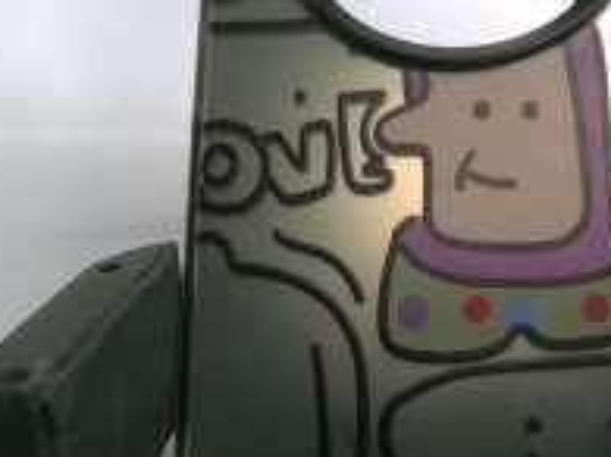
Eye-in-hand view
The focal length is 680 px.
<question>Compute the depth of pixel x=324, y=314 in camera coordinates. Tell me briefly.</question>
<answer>Looks like 8.8 cm.</answer>
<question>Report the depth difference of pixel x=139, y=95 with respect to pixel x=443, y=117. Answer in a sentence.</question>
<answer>The gap is 9.9 cm.</answer>
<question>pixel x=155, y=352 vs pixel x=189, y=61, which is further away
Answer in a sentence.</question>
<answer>Pixel x=189, y=61 is deeper.</answer>
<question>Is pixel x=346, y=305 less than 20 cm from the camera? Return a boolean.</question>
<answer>True</answer>
